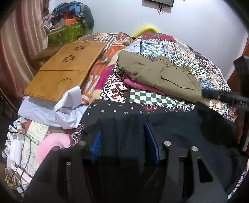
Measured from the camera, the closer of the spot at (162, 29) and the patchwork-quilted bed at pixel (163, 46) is the patchwork-quilted bed at pixel (163, 46).
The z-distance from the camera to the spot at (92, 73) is 16.3 inches.
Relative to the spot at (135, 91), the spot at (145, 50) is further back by 7.4 inches.
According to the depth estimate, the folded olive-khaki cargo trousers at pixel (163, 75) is 10.3 inches from the camera.
